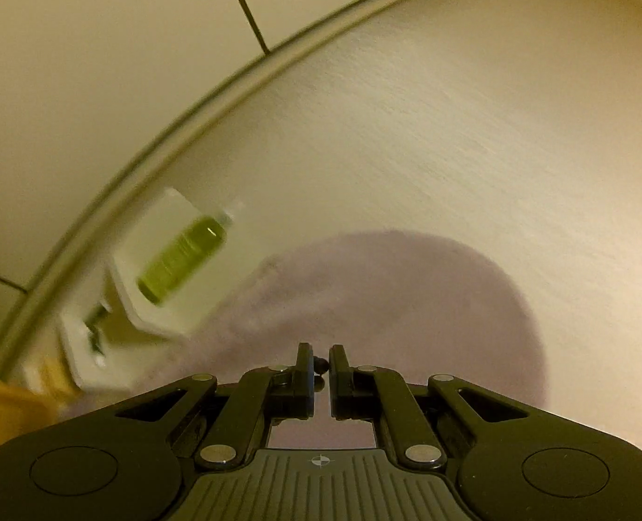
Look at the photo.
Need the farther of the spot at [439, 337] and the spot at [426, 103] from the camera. the spot at [426, 103]
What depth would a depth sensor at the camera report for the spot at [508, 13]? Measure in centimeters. approx. 61.3 centimeters
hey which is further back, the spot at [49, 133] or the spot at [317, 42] the spot at [317, 42]
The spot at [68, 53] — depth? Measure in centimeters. approx. 33.5 centimeters
